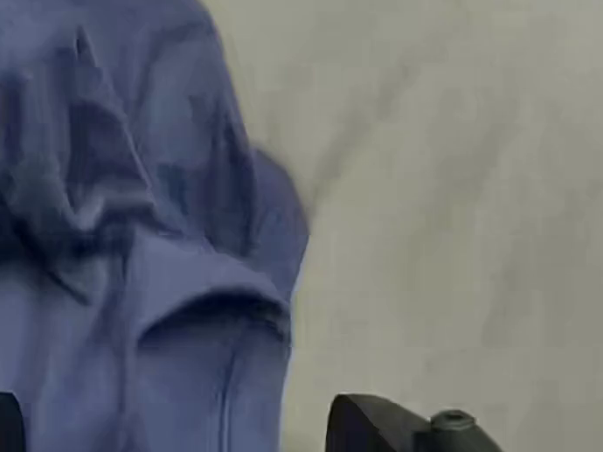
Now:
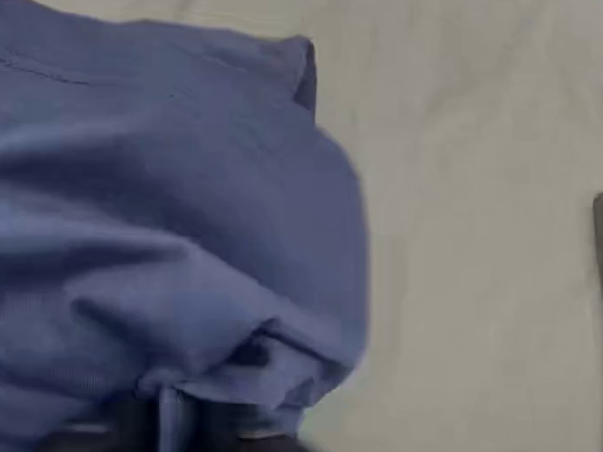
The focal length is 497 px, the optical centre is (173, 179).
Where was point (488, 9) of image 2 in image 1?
[581, 341]
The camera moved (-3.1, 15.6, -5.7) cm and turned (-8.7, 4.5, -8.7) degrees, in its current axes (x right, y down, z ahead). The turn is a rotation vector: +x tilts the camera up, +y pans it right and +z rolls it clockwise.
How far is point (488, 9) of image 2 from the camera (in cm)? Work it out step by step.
Match in image 1: (581, 341)
Lens distortion: too large to triangulate
Estimated depth: about 22.5 cm
